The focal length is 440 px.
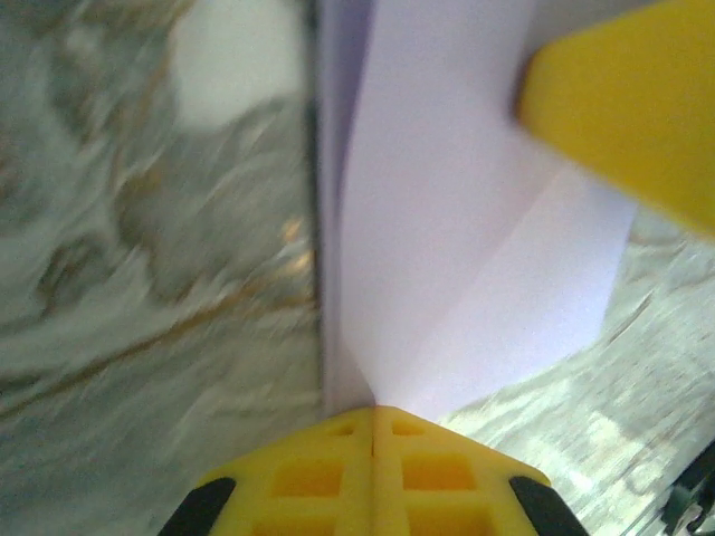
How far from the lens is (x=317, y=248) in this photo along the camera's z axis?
0.227ft

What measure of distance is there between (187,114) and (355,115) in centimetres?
2.4

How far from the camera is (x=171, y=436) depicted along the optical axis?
0.07 meters

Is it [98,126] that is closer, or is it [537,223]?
[98,126]

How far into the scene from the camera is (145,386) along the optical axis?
0.205 ft

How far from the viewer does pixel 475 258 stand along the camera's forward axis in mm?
91

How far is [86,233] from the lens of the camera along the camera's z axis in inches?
2.01

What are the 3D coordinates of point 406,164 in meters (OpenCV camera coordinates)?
(0.007, -0.017, 0.072)

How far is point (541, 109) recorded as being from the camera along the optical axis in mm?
75

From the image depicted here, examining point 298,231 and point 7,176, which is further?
point 298,231

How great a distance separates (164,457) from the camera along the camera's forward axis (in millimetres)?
69

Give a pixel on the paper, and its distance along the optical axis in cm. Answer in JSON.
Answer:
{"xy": [447, 223], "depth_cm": 8.3}

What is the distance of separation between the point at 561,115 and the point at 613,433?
168mm

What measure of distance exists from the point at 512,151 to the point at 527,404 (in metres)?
0.08

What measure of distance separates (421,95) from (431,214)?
21 mm

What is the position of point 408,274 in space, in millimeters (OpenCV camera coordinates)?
(8, 1, 82)

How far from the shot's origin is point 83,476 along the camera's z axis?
0.06 meters

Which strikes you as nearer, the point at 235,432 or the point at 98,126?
the point at 98,126
